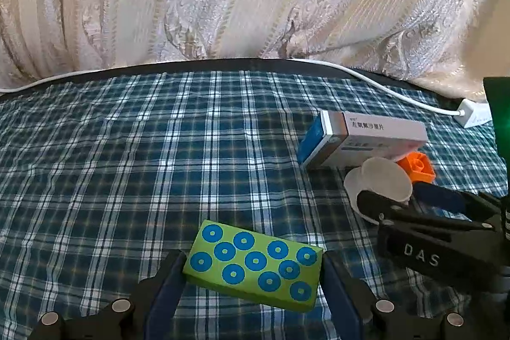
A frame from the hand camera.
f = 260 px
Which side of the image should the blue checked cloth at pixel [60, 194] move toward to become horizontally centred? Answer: Right.
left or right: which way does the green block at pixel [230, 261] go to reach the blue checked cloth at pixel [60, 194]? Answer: Left.
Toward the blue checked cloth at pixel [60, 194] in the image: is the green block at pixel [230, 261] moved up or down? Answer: Up.
